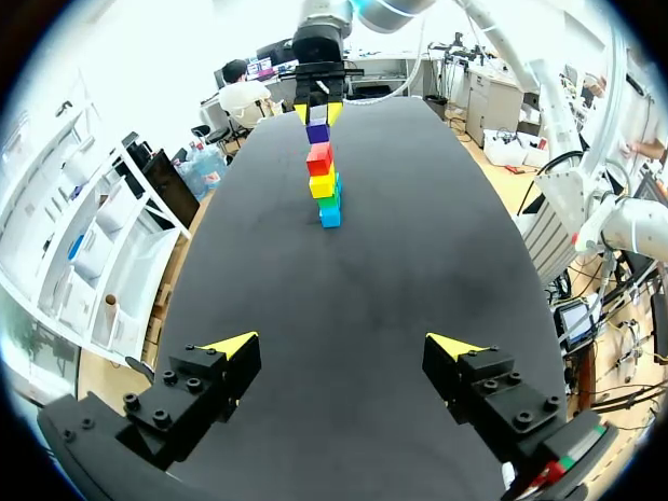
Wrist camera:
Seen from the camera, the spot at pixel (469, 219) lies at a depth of 35.4cm.
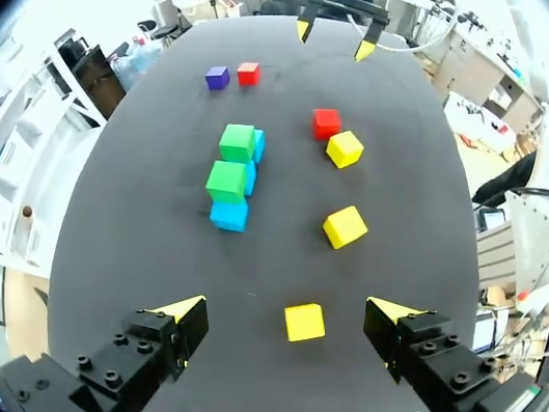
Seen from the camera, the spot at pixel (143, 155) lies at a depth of 29.0cm.
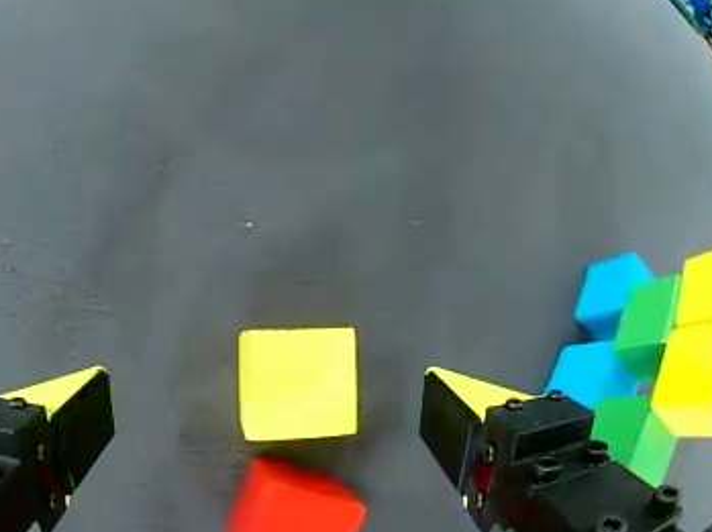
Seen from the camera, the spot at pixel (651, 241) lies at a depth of 20.7cm.
